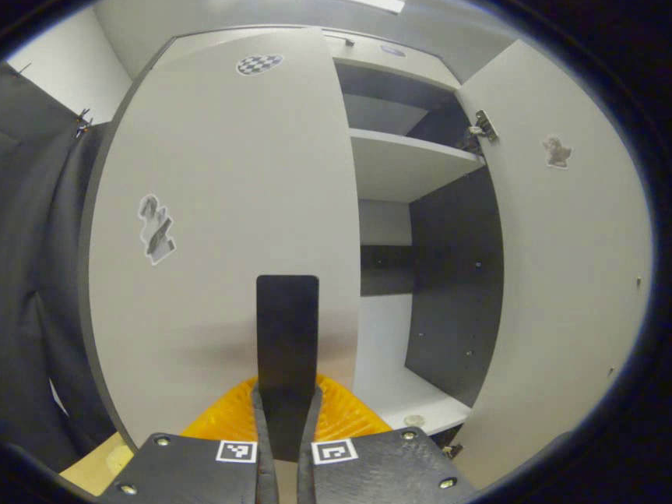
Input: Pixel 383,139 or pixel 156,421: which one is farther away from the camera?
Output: I think pixel 383,139.
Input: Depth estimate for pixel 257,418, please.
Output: Close to 87 mm.
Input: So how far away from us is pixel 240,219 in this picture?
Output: 209 mm from the camera.
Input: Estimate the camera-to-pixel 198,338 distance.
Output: Its depth is about 189 mm.
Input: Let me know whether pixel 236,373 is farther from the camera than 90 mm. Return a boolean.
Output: True
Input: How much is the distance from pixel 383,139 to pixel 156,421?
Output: About 487 mm, straight-line.
